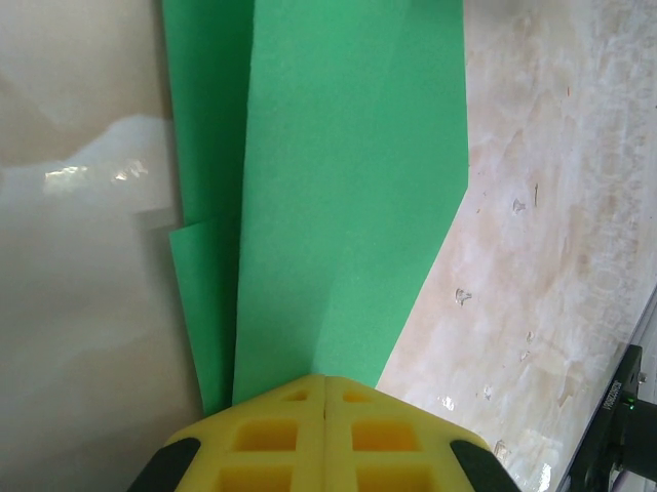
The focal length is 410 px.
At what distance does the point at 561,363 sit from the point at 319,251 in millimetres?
223

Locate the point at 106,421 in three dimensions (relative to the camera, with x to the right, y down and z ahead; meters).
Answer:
(-0.034, 0.027, 0.063)

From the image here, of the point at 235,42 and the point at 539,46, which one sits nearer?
the point at 235,42

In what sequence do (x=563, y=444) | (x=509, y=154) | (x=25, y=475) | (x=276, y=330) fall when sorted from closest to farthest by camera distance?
(x=25, y=475)
(x=276, y=330)
(x=509, y=154)
(x=563, y=444)

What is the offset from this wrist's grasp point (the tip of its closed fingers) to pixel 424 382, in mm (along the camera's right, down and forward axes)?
(33, 9, 38)

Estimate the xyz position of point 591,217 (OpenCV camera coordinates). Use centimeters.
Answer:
(16.8, -2.0, 25.0)

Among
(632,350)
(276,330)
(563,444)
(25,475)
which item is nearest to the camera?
(25,475)

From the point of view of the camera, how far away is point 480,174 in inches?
5.51

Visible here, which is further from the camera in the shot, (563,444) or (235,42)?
(563,444)

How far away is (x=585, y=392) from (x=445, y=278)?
25.1 cm

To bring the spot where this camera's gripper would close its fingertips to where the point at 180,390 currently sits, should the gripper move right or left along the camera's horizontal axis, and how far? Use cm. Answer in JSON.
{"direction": "left", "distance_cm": 2.6}

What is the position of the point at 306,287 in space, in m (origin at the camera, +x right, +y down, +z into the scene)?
(-0.003, 0.008, 0.086)

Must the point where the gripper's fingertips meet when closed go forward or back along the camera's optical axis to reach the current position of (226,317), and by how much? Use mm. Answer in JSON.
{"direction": "back", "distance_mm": 19}

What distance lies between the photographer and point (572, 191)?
0.704 feet

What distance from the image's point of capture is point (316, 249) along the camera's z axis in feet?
0.28

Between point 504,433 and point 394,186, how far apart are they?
0.492 ft

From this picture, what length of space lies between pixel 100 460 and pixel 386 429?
0.155ft

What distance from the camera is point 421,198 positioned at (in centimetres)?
11.4

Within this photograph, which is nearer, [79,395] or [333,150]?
[79,395]

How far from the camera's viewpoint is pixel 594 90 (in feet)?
0.73

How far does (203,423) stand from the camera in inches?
2.67

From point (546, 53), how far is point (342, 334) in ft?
0.50

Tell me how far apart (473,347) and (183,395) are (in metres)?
0.12

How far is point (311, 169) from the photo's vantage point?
0.267 ft

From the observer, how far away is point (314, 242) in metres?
0.09

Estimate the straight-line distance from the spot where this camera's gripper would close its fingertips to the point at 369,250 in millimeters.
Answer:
36

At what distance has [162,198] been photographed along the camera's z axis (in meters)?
0.07
